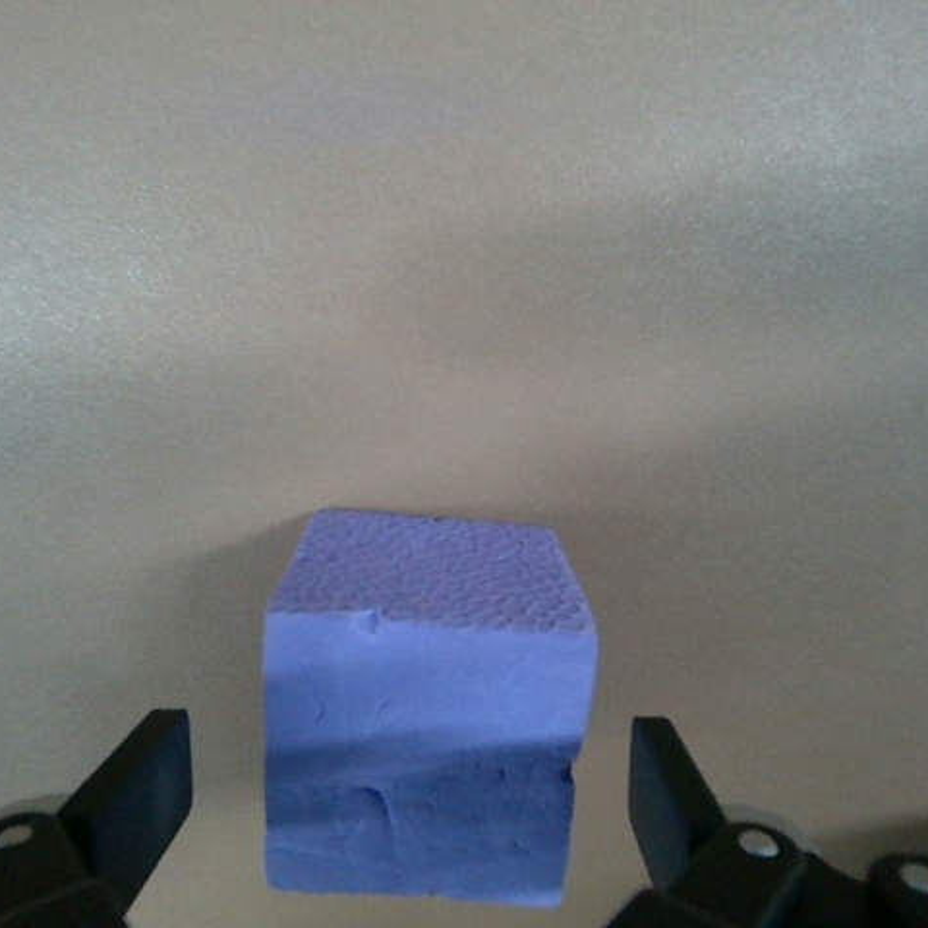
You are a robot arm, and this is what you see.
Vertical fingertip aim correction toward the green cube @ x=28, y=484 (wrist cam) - Green cube not visible.
